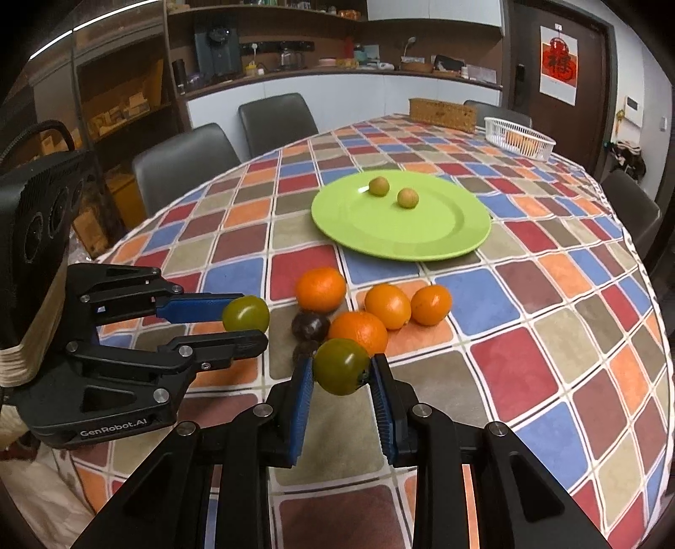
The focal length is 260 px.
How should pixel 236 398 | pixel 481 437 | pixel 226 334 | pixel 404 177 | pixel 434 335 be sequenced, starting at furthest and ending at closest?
pixel 404 177
pixel 434 335
pixel 236 398
pixel 226 334
pixel 481 437

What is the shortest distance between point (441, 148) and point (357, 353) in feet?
2.052

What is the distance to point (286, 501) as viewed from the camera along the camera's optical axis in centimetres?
11.6

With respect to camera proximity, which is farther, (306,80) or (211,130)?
(306,80)

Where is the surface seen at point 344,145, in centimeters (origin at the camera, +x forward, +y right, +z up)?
(57.3, 0.7, 36.2)

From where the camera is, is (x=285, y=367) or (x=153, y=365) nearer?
(x=153, y=365)

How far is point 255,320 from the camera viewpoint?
14.0 centimetres

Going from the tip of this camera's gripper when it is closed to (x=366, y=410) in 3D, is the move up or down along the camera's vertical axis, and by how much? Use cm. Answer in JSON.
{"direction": "down", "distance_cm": 4.1}

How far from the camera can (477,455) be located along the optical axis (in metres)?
0.060

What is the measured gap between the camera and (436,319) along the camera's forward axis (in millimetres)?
185

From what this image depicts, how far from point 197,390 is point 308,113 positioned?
4.239 ft

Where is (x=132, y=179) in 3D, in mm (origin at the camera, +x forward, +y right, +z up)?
(726, -846, 452)

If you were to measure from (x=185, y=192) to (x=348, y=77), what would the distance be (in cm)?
128.4

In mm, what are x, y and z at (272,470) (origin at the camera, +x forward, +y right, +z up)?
(130, -43, -111)

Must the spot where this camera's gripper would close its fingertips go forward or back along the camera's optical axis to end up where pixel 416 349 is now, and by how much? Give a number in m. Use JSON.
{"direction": "forward", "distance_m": 0.056}

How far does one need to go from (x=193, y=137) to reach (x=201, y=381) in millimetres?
910

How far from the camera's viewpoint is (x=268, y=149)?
3.188 feet

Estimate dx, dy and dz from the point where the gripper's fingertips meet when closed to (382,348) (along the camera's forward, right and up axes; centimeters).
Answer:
(3.5, 2.5, 0.0)

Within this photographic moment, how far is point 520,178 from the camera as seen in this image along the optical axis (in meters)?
0.427

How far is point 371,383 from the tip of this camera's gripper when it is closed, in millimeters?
27

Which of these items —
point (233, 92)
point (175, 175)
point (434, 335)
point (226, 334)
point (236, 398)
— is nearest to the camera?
point (226, 334)

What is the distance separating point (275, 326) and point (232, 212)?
0.786 feet

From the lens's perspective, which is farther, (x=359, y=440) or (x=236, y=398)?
(x=236, y=398)

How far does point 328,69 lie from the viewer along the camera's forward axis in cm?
111.3

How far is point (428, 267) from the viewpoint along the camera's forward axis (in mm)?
245

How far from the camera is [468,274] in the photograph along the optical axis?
9.28 inches

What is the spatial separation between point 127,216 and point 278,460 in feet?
3.848
